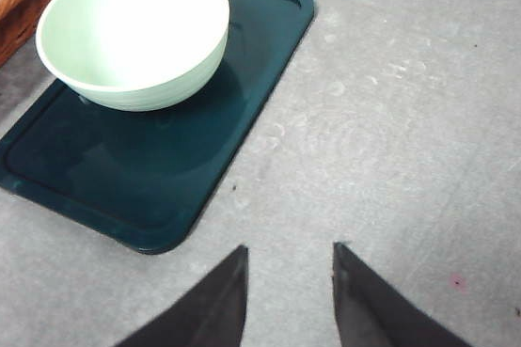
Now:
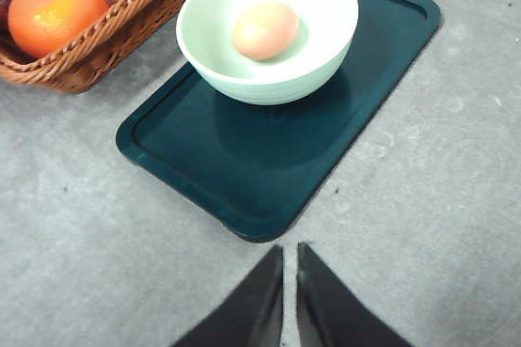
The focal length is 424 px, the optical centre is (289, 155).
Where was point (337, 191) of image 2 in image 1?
[234, 188]
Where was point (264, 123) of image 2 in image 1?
[152, 130]
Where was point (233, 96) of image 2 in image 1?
[112, 106]
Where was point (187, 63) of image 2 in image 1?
[56, 77]
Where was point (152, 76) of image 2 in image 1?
[21, 96]
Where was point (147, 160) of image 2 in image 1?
[24, 187]
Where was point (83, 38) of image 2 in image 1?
out of view
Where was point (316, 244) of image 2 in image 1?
[219, 245]
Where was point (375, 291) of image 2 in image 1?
[281, 278]
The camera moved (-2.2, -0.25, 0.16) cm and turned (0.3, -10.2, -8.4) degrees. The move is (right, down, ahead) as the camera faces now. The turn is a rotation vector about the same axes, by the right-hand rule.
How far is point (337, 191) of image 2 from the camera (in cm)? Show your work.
In image 1: (234, 188)
Lens distortion: small
Without the rotation = (234, 188) rotated by (-0.3, 10.2, 8.4) degrees = (305, 187)
Disparity in x = 305 − 337 = -32 px
Pixels from centre = 305 − 289 = 16 px
Depth = (focal length × move right − pixels from centre × move ahead) ÷ disparity = (424 × (-2.2) − 16 × 0.16) ÷ (-32) = (-932.8 − 2.56) ÷ (-32) = -935.36 ÷ (-32) = 29.2 cm
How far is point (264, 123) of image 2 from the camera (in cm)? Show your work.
In image 1: (152, 130)
Lens distortion: small
Without the rotation = (152, 130) rotated by (-0.3, 10.2, 8.4) degrees = (236, 120)
Disparity in x = 236 − 264 = -28 px
Pixels from centre = 236 − 289 = -53 px
Depth = (focal length × move right − pixels from centre × move ahead) ÷ disparity = (424 × (-2.2) − (-53) × 0.16) ÷ (-28) = (-932.8 − (-8.48)) ÷ (-28) = -924.32 ÷ (-28) = 33.0 cm
